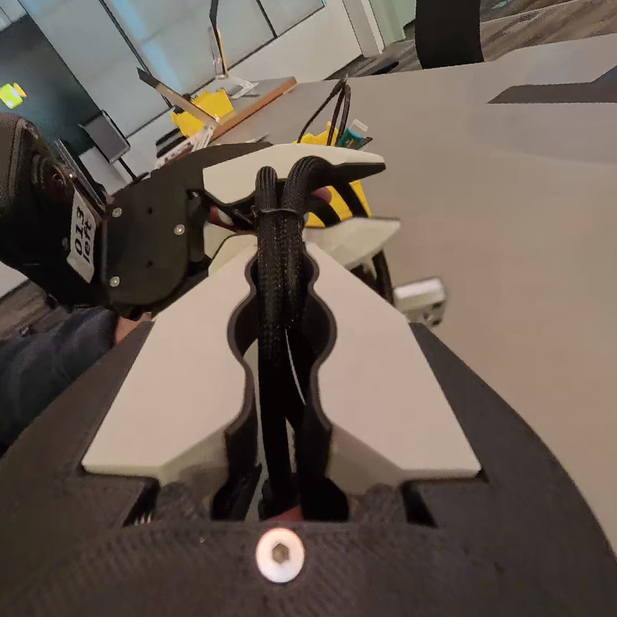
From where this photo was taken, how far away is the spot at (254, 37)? Approximately 454.8 centimetres
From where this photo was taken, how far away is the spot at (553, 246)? Approximately 34.9 centimetres
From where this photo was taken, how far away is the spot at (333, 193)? Approximately 44.1 centimetres
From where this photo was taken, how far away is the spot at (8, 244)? Approximately 13.9 centimetres
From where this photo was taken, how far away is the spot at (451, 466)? Approximately 6.8 centimetres
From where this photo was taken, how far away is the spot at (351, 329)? Approximately 9.4 centimetres
